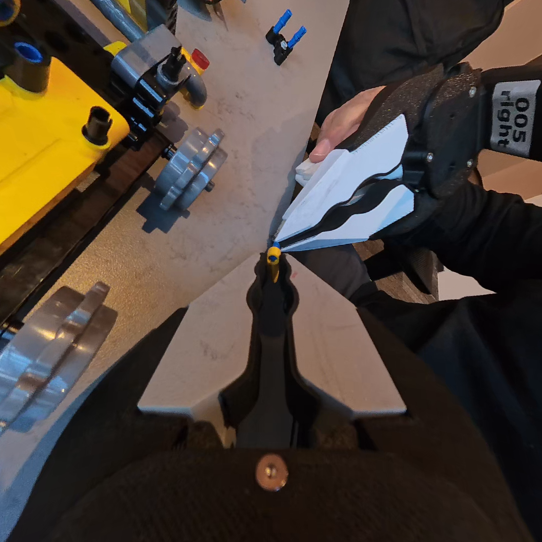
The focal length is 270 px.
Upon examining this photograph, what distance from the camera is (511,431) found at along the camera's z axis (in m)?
0.193

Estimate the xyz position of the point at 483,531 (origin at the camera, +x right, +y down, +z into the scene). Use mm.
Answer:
(34, 42, 42)

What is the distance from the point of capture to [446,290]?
2496mm

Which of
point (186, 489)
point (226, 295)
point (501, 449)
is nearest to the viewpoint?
point (186, 489)

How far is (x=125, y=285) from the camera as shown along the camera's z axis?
106 mm

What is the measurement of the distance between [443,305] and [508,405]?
12.9 centimetres

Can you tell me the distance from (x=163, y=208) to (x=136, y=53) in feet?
0.160

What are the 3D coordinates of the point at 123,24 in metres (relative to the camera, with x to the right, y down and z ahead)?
(-0.059, -0.099, 0.115)

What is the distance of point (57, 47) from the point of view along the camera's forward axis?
0.084m

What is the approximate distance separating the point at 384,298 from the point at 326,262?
95 mm

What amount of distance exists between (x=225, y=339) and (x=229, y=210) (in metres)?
0.089

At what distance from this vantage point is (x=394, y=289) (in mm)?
1832

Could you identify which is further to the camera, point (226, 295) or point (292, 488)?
point (226, 295)

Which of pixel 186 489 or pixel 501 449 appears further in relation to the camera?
pixel 501 449

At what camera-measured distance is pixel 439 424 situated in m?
0.059

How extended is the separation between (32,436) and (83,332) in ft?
0.146

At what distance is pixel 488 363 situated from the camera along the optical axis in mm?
229

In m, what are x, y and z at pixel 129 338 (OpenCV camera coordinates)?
(-0.053, 0.026, 0.102)

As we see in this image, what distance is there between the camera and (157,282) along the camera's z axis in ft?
0.377

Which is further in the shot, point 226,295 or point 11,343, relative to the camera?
point 226,295

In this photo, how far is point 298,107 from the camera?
9.10 inches

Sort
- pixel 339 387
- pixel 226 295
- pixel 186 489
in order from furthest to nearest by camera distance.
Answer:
pixel 226 295 → pixel 339 387 → pixel 186 489

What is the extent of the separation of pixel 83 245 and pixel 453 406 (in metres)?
0.124
